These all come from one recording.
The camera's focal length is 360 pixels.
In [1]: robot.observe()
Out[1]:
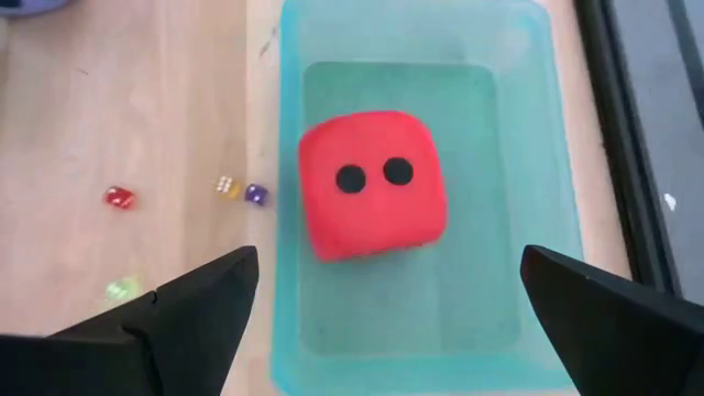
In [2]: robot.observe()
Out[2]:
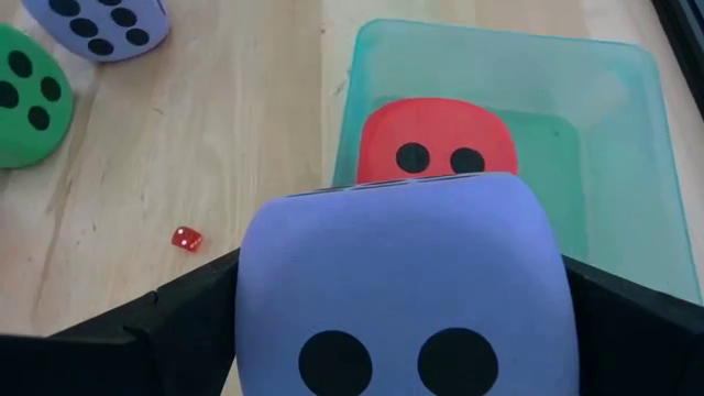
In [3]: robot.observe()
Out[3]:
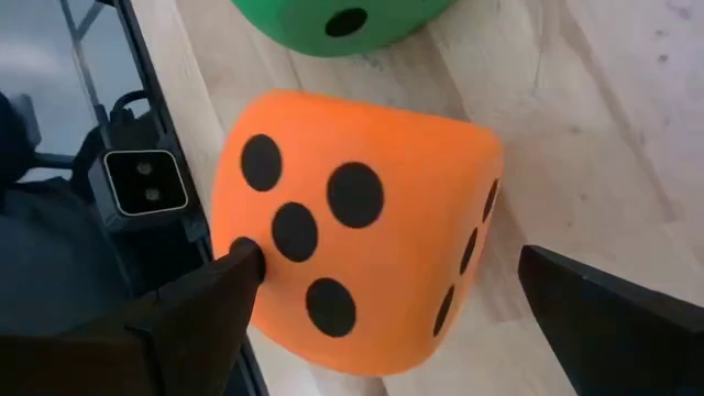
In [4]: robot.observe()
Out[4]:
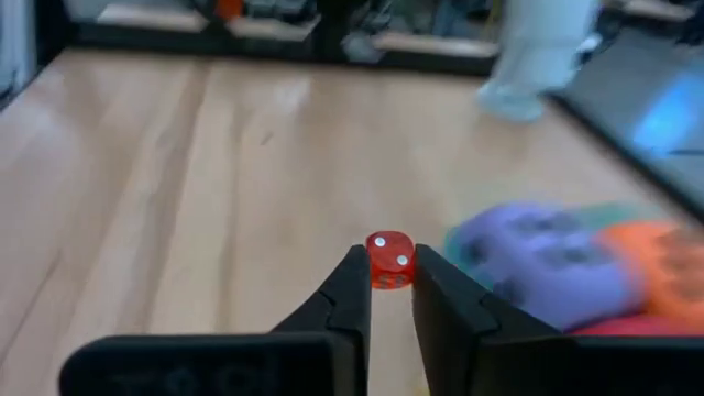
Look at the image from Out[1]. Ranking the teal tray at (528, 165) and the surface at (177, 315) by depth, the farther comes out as the teal tray at (528, 165).
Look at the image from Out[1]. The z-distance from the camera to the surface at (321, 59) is 12.0in.
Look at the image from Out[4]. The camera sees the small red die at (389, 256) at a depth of 4.0in.
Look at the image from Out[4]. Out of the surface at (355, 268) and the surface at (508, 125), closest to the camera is the surface at (355, 268).
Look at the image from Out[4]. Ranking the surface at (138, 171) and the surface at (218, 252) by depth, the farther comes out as the surface at (138, 171).
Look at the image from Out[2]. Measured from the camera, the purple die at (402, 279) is 2.9in away.
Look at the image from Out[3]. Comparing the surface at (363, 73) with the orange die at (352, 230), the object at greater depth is the surface at (363, 73).
